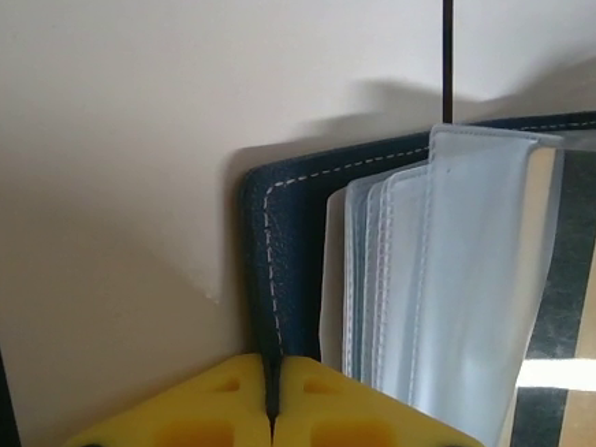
Tell me if the point at (522, 367) is farther away than the point at (218, 164). (Y/N)

Y

camera distance: the point at (427, 90) less than the point at (120, 204)? (Y/N)

N

So how far away from us is the point at (507, 402) in this picture? Tell me briefly.

It's about 138 mm away.

How far does the camera sit from the point at (330, 6)? Tell me briefly.

Depth: 93 mm.

Depth estimate for the point at (532, 386), please. Tell me briefly.

About 140 mm.

Estimate the real-world distance between the point at (507, 402) and the point at (330, 6). Tell me briefly.

Around 104 mm, point to point.

Q: distance between the point at (218, 164) and the point at (532, 386)? Tell me briefly.

That's roughly 103 mm.

